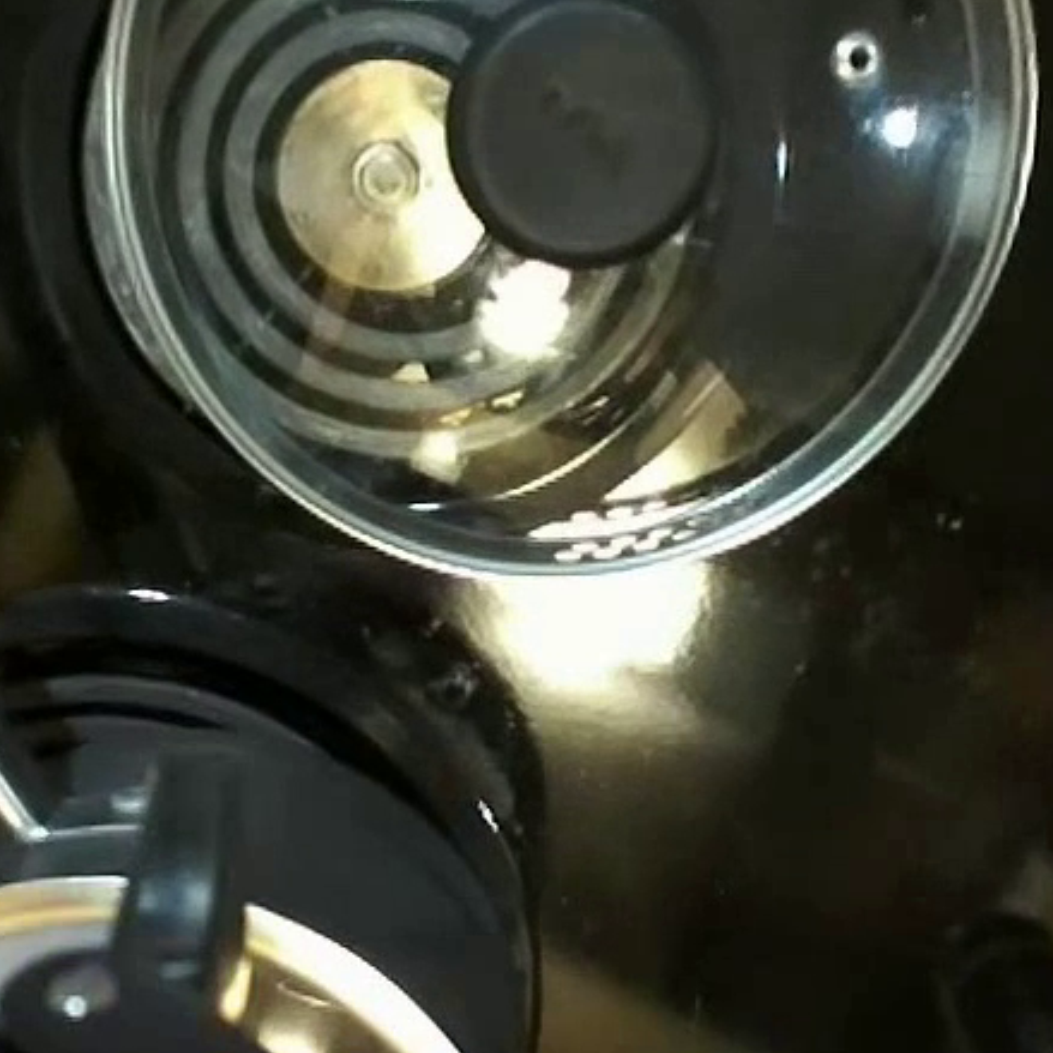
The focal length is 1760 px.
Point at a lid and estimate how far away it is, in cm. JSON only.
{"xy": [564, 99], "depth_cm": 33.7}
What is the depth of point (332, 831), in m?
0.407
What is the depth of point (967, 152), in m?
0.397
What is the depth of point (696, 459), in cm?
43.7
